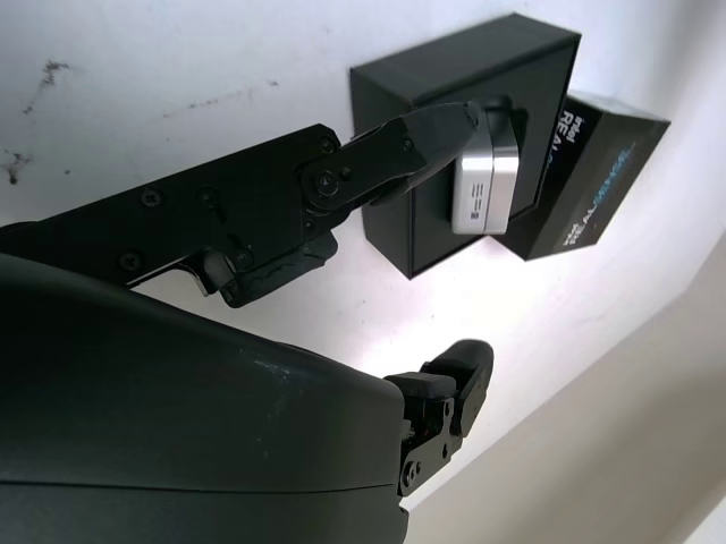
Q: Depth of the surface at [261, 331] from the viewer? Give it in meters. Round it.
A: About 0.23 m.
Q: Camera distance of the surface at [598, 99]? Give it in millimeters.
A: About 256 mm.
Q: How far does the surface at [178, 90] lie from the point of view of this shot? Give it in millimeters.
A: About 138 mm.
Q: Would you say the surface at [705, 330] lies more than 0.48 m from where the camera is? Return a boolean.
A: True
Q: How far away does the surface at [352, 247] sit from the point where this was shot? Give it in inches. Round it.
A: About 9 in.
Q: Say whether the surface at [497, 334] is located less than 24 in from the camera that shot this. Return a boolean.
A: True
